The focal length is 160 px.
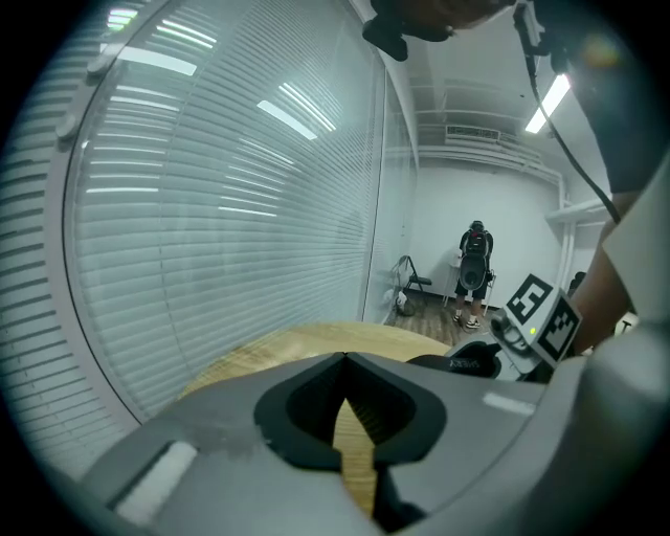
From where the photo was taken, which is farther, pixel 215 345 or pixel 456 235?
pixel 456 235

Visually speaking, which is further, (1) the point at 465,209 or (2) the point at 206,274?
(1) the point at 465,209

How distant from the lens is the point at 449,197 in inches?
99.92

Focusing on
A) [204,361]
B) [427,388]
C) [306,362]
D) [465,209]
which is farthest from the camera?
[465,209]

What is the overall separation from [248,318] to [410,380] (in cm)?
38.2

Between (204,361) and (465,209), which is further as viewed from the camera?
(465,209)

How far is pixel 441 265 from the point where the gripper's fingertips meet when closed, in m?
3.376

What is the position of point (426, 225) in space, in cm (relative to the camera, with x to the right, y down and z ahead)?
(172.9, -84.1, 281.7)

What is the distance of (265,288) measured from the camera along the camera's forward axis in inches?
14.67

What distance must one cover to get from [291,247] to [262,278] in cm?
11.5

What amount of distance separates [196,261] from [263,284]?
0.537 feet

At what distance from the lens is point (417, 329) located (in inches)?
80.22

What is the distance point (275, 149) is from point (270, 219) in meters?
0.163

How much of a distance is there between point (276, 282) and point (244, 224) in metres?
0.170

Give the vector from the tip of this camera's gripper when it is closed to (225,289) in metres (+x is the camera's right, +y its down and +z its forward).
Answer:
(-0.241, -0.010, 0.175)

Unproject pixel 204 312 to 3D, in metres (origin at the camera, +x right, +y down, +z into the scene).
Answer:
(-0.262, 0.087, 0.250)

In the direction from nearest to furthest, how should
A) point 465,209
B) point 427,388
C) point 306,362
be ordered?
point 427,388 < point 306,362 < point 465,209

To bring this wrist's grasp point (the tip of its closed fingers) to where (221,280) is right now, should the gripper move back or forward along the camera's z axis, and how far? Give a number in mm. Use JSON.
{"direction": "forward", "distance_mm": 163}

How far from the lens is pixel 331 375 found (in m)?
0.085

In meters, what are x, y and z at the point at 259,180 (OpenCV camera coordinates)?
(-0.167, -0.185, 0.288)

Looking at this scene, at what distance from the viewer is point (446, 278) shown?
280.0 cm

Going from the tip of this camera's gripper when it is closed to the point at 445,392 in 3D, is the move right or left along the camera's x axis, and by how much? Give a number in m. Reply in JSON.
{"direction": "right", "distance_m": 0.035}

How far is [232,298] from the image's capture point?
0.301 meters

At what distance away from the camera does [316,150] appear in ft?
1.289

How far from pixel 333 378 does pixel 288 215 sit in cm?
37.7

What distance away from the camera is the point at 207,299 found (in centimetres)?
25.4

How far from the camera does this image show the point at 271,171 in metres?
0.304
